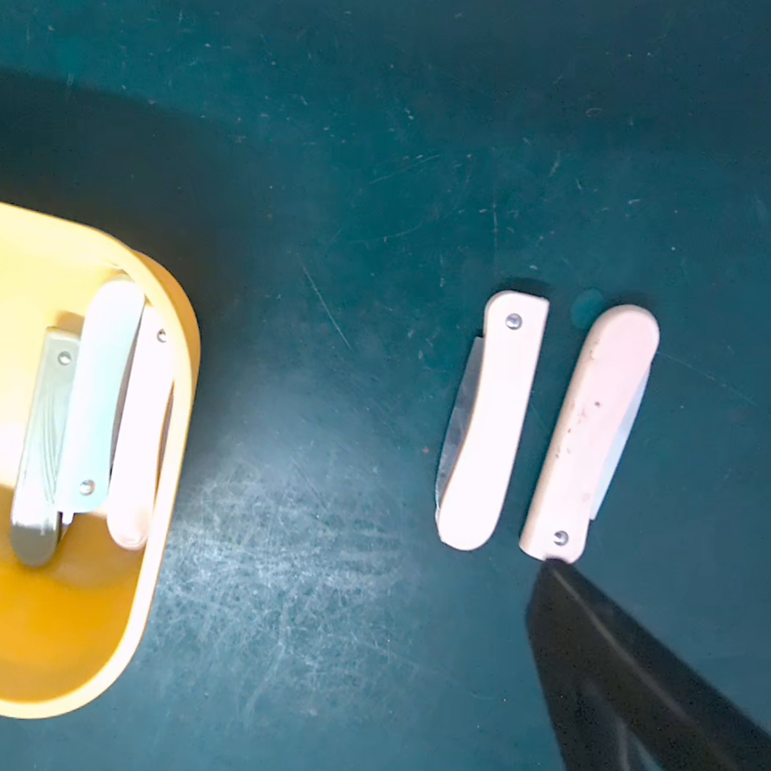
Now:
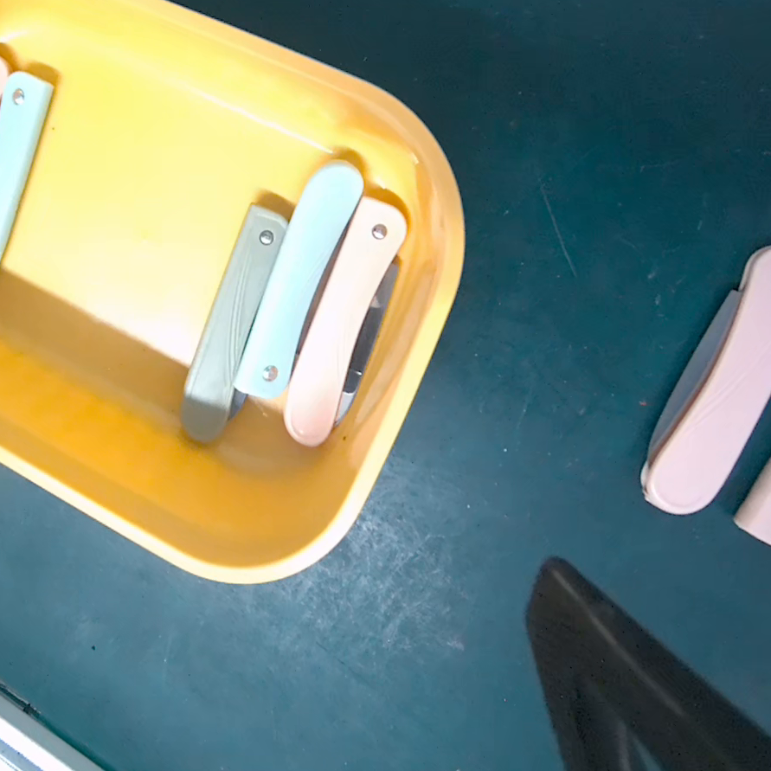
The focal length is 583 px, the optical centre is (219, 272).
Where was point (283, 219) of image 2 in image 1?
[75, 338]
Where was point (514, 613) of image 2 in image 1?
[354, 670]
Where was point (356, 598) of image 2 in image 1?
[211, 686]
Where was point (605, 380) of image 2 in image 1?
[389, 435]
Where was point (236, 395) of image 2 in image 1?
[60, 515]
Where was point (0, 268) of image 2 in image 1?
out of view
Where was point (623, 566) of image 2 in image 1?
[438, 605]
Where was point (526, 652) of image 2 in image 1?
[371, 706]
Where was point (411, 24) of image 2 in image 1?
[166, 138]
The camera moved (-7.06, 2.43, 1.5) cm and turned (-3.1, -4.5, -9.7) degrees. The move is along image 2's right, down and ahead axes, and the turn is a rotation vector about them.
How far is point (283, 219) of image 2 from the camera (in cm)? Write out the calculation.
In image 1: (75, 338)
Lens distortion: small
Without the rotation = (75, 338) rotated by (3.1, 4.5, 9.7) degrees = (117, 285)
Shift in x = 117 - 283 = -166 px
Pixels from centre = 117 - 219 = -102 px
Depth = (focal length * move right - pixels from centre * move ahead) / shift = (583 * (-7.06) - (-102) * 1.5) / (-166) = (-4115.98 - (-153)) / (-166) = -3962.98 / (-166) = 23.9 cm
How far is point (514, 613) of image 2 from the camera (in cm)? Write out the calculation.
In image 1: (354, 670)
Lens distortion: small, but non-square pixels can throw off triangulation
Depth ≈ 24.1 cm
